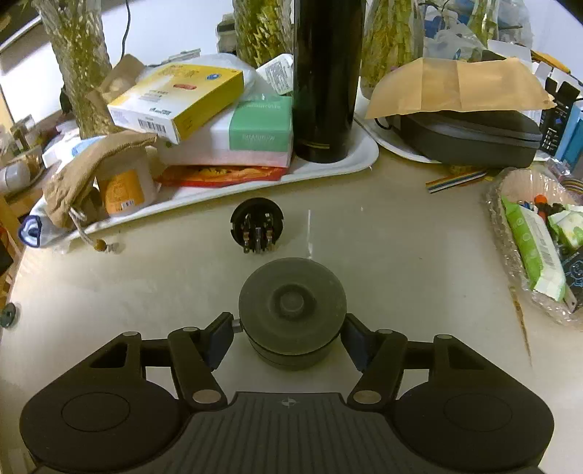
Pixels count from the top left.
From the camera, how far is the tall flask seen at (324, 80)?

Roughly 21.1cm.

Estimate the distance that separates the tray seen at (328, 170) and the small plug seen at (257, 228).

Roughly 9.6cm.

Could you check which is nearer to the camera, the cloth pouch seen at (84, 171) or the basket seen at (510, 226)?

The cloth pouch.

